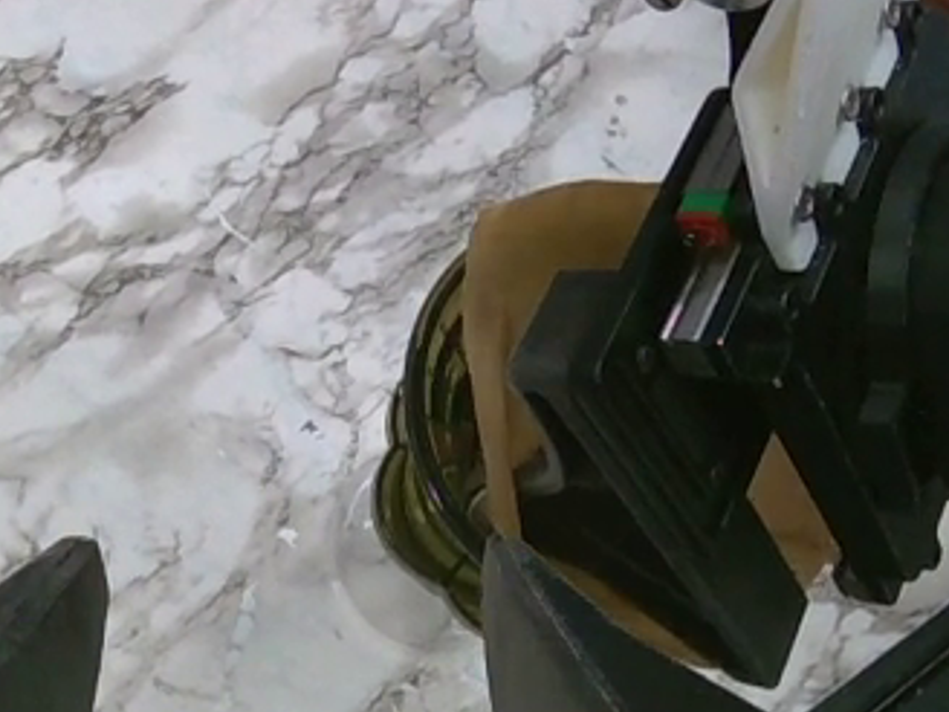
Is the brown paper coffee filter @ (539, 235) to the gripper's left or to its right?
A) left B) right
B) right
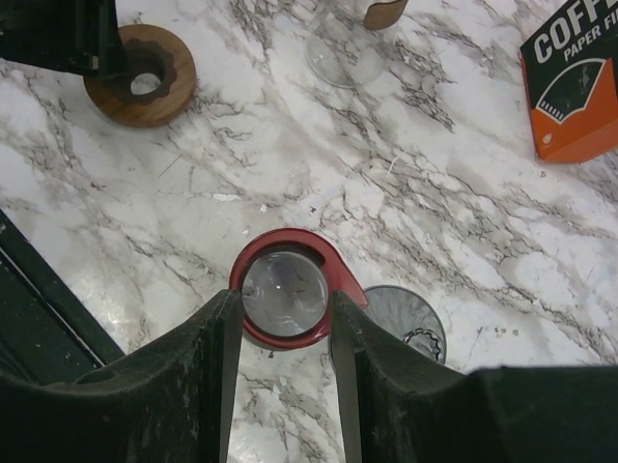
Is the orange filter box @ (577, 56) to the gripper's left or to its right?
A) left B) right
B) right
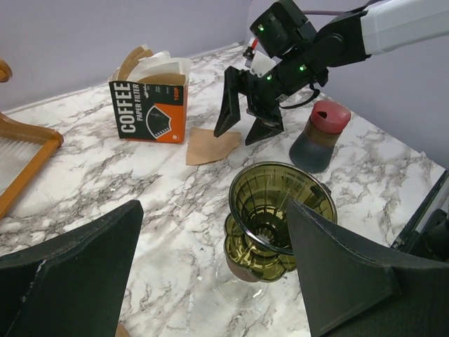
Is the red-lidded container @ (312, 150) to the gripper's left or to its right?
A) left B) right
B) right
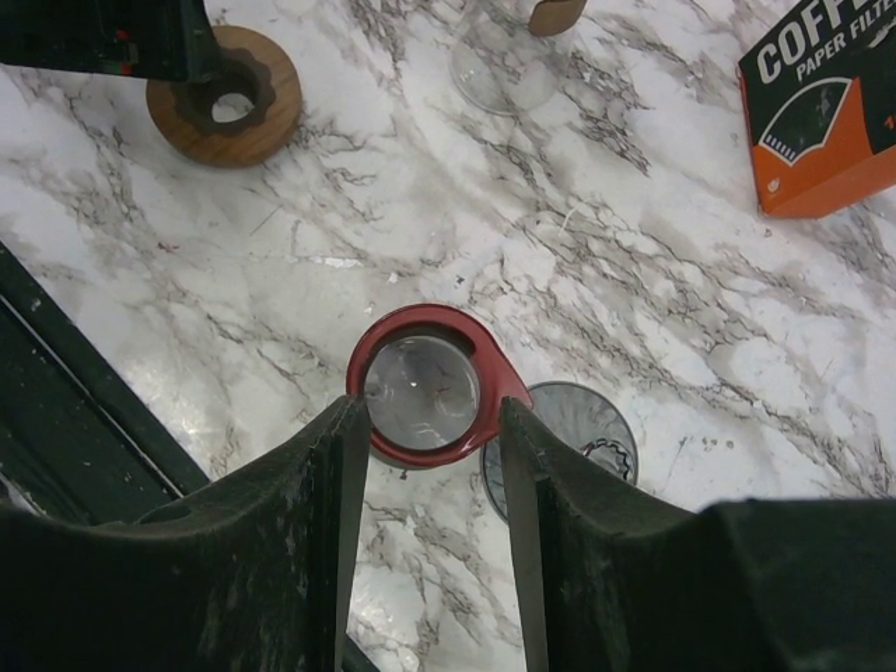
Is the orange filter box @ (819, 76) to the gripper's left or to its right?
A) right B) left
A) right
